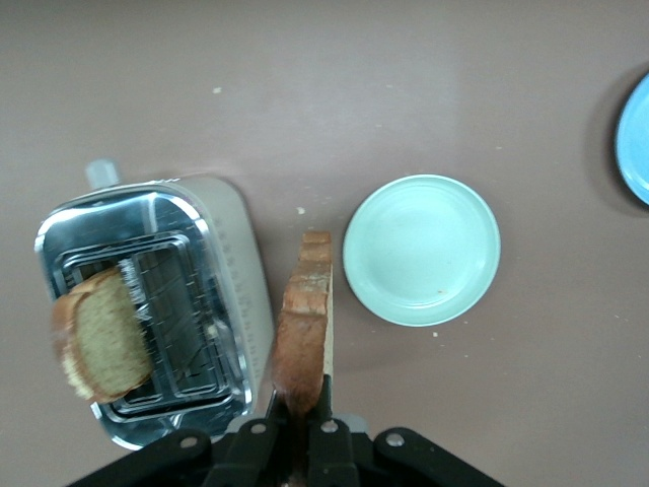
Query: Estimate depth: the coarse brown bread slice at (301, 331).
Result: 0.130 m
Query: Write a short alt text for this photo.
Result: A robot gripper holds a slice of bread between a toaster and a pale green plate.
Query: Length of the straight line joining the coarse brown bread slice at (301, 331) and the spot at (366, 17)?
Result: 0.448 m
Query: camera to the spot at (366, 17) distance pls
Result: 0.460 m
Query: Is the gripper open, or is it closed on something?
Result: Closed on a slice of bread
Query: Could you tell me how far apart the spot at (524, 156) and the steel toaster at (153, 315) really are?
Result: 0.467 m
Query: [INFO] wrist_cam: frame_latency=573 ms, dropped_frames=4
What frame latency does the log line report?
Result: 573 ms
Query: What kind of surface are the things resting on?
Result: A plain grey-brown tabletop
